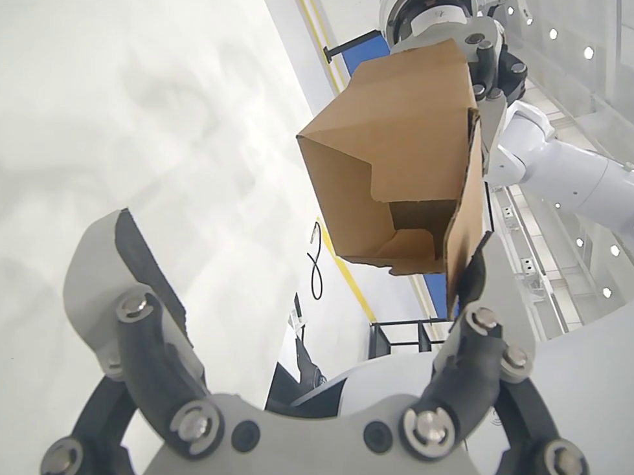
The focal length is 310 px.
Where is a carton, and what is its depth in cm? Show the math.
Position in the image: (385, 162)
Endpoints: (316, 197), (481, 156)
Span in the image = √((481 − 316)² + (197 − 156)²) = 170 px
Real span ≈ 7.7 cm
Depth = focal length × real span ÷ span in the image = 310 × 7.7 ÷ 170 = 14.0 cm
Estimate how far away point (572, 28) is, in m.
4.366
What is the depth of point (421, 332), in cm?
236.9
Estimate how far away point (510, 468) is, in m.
0.065
